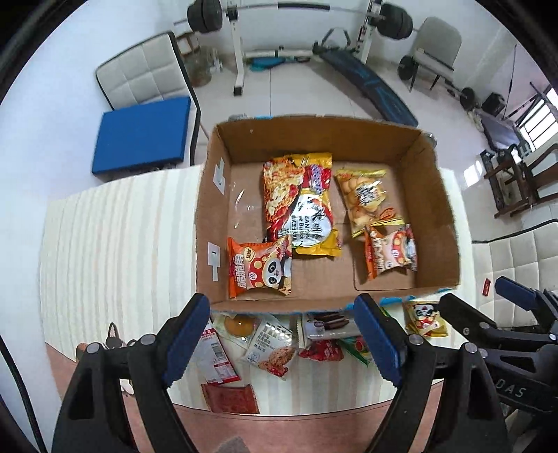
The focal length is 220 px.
Q1. Is the camera more than 20 cm away from the spot at (276,332)? (yes/no)
A1. Yes

Q2. Distance from camera: which is greater, the spot at (379,335) or the spot at (269,349)?
A2. The spot at (269,349)

Q3. Point to the large noodle pack, then give the depth in cm.
A3. (300,198), 31.0 cm

Q4. Point to an open cardboard box, then give the depth in cm.
A4. (206,216), 26.4 cm

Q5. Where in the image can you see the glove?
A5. Not visible

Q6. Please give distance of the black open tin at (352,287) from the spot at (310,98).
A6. Black open tin not found

Q7. Measure the straight-line distance from the spot at (370,79) to the yellow biscuit bag at (366,198).
A7. Approx. 145.2 cm

